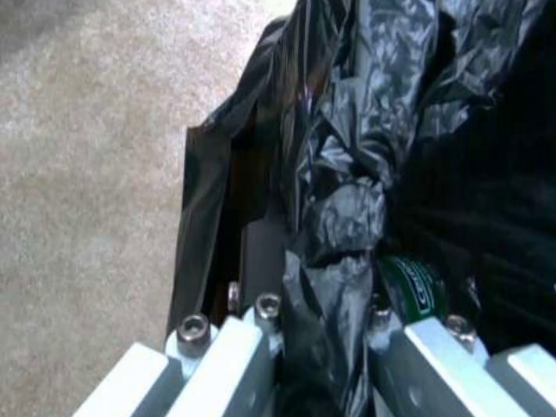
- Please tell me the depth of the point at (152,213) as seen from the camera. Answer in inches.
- 17.6 inches
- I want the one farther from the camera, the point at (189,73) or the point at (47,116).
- the point at (189,73)
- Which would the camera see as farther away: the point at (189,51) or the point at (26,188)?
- the point at (189,51)
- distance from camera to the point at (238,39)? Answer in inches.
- 24.1 inches
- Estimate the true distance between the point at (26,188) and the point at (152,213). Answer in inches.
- 5.3 inches
